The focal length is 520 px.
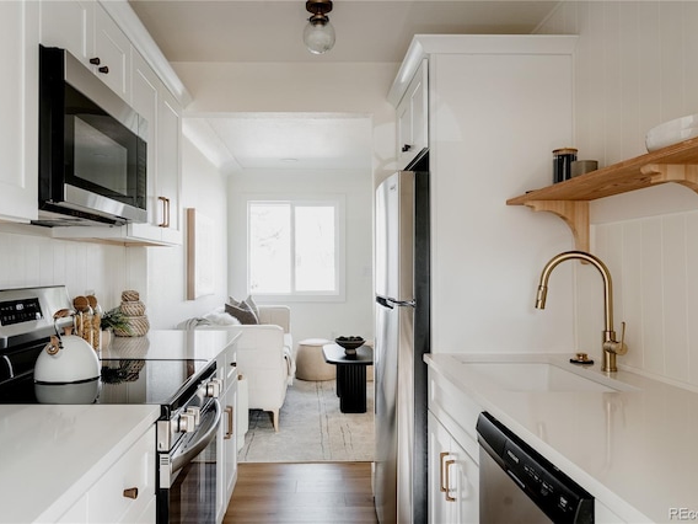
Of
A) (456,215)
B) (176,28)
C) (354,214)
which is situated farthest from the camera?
(354,214)

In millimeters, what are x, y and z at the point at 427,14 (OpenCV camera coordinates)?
(371, -1177, 2474)

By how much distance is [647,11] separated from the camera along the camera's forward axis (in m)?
1.74

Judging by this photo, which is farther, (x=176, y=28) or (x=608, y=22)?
(x=176, y=28)

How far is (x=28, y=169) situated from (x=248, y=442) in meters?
2.85

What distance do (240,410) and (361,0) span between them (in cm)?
228

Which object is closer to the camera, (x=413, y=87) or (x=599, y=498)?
(x=599, y=498)

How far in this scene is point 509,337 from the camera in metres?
2.21

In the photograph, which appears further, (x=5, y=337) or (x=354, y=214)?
(x=354, y=214)

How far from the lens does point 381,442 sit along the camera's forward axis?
2651 mm

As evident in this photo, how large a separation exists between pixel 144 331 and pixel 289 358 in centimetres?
211

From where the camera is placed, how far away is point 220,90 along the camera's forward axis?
10.1 feet

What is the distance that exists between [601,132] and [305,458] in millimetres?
2620

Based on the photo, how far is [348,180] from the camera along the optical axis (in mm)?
6797

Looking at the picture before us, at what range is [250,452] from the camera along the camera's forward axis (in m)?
3.55

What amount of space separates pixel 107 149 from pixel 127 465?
1051mm

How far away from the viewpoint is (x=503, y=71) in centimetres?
223

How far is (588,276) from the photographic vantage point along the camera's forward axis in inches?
83.7

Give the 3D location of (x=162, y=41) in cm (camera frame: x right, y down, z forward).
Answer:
(-98, -117, 277)

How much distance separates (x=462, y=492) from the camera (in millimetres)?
1654

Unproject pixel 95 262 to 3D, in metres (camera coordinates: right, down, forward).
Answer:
(-1.24, 0.00, 2.57)

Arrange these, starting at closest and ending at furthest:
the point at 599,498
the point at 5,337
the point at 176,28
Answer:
the point at 599,498
the point at 5,337
the point at 176,28

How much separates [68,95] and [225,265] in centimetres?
516
